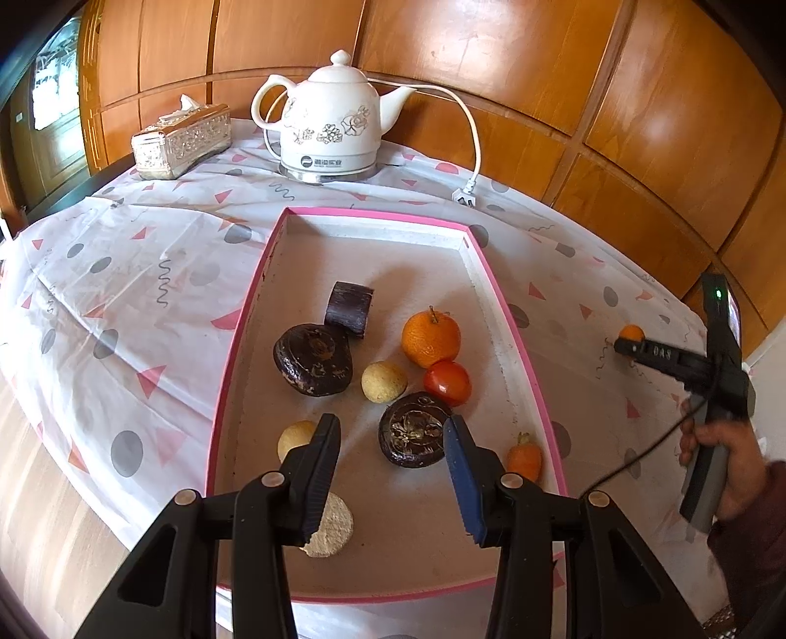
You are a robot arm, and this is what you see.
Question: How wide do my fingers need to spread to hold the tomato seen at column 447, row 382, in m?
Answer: Approximately 0.030 m.

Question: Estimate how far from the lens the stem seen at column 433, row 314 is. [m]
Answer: It's 0.188 m away.

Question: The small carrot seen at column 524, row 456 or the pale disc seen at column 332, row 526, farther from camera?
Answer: That would be the small carrot.

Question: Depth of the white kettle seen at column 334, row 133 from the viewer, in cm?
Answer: Around 30.7 cm.

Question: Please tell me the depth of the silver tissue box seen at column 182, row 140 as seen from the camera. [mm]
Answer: It's 312 mm away.

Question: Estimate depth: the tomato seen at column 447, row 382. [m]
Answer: Roughly 0.172 m.

